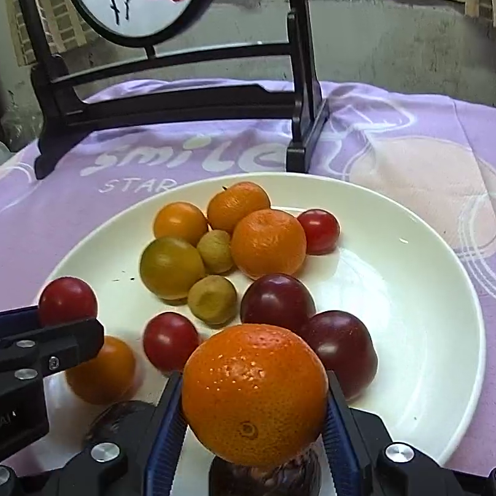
Measured against the red tomato near (65, 298), the plate near (393, 273) falls to the right in the image.
the depth move for the smooth orange near (253, 381) to reach the plate near (393, 273), relative to the camera, is farther
For the smooth orange near (253, 381) to get to the plate near (393, 273), it must be dragged across the image to the right.
toward the smooth orange near (253, 381), the camera-relative depth direction for the red tomato near (65, 298): closer
The way the smooth orange near (253, 381) must go, vertically in the frame, to land at the red tomato near (65, 298) is up.
Looking at the image, the plate near (393, 273) is positioned relative to the smooth orange near (253, 381) in this vertical direction: up.
